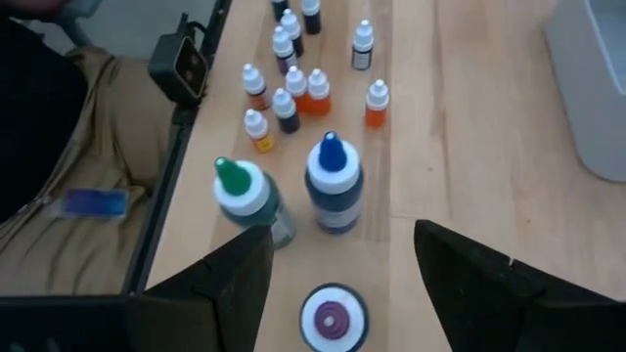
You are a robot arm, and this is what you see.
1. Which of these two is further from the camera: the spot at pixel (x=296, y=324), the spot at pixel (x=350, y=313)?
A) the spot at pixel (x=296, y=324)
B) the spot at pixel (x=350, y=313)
A)
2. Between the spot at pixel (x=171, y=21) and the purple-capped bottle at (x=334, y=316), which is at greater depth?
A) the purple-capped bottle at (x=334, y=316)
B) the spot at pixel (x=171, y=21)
B)
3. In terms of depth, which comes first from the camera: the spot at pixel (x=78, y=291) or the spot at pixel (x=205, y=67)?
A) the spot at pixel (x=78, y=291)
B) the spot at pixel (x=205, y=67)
B)
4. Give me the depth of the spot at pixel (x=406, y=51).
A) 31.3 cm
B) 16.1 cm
A)
